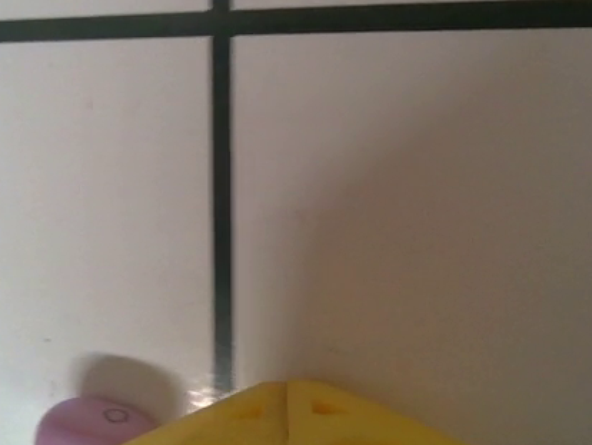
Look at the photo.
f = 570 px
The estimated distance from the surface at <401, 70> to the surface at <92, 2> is 5 centimeters.
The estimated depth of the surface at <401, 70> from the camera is 8 centimeters.
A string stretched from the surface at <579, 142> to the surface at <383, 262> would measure 3 centimeters.
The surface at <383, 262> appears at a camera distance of 9 centimeters.
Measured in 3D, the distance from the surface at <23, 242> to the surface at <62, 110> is 3 centimeters.
